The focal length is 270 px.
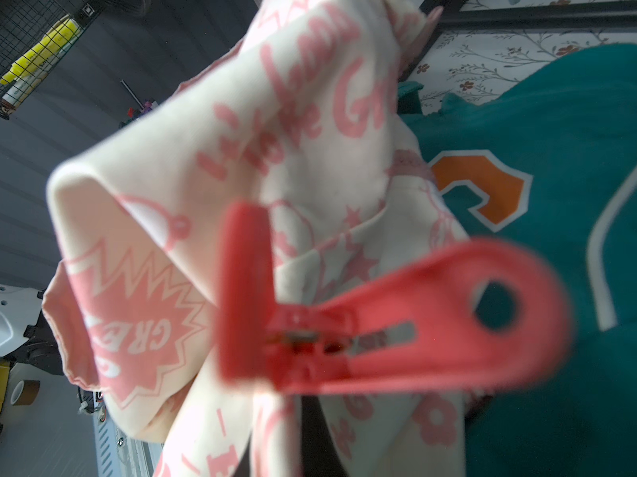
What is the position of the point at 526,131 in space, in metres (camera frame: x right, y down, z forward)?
(0.112, -0.055, 0.157)

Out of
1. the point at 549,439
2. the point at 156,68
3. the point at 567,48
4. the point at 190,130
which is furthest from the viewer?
the point at 156,68

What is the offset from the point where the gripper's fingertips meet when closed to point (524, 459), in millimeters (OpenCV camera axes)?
(76, 19, 2)

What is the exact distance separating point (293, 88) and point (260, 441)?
0.083 m

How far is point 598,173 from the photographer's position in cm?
12.9

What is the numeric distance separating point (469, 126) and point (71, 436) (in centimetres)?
63.5

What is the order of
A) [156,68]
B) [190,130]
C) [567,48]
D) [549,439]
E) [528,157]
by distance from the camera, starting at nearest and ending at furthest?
1. [190,130]
2. [549,439]
3. [528,157]
4. [567,48]
5. [156,68]

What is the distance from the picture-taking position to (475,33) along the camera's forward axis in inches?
14.61

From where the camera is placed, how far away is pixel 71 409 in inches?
16.35

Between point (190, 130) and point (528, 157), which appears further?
point (528, 157)

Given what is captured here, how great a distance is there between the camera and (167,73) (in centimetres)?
53.9

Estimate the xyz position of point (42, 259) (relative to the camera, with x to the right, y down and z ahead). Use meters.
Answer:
(-0.613, 0.043, 0.537)

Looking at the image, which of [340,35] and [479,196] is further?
[479,196]

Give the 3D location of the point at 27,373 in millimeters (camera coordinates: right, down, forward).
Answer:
(-632, 273, 525)

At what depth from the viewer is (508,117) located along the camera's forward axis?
0.544ft

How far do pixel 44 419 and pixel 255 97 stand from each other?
685 millimetres

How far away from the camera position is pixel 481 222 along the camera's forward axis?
14.5cm

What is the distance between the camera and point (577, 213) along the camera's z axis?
0.406ft

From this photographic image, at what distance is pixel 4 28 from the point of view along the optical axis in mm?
360

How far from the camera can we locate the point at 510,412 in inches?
4.20

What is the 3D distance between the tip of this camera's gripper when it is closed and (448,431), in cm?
6.0

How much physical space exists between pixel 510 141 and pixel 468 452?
144 mm

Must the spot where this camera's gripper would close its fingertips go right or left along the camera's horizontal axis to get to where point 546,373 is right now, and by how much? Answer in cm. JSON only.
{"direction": "right", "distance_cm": 8.6}

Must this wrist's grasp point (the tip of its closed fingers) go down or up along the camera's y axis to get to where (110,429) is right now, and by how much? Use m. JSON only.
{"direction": "down", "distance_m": 0.204}

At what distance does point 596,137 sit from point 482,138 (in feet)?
0.151

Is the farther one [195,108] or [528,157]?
[528,157]

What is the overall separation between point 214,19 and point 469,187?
0.652 meters
